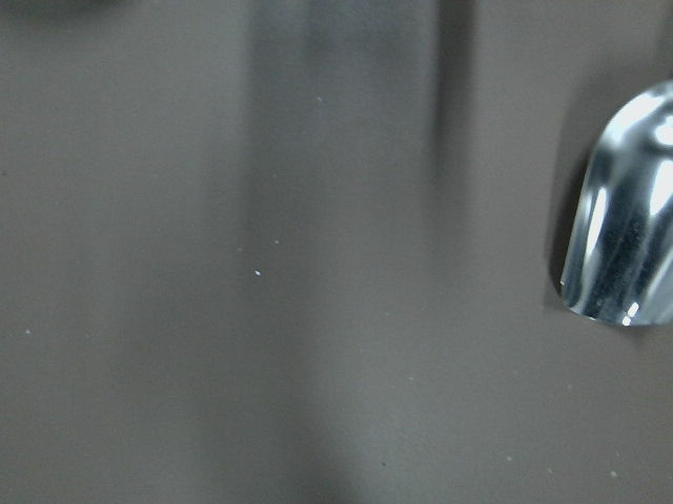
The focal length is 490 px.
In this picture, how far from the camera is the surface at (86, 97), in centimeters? 31.1
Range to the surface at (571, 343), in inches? 12.1
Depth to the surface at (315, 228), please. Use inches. 12.2
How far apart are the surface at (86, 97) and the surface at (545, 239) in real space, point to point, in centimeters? 30.6
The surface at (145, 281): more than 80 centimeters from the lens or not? No
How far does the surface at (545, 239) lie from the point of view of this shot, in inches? 12.1
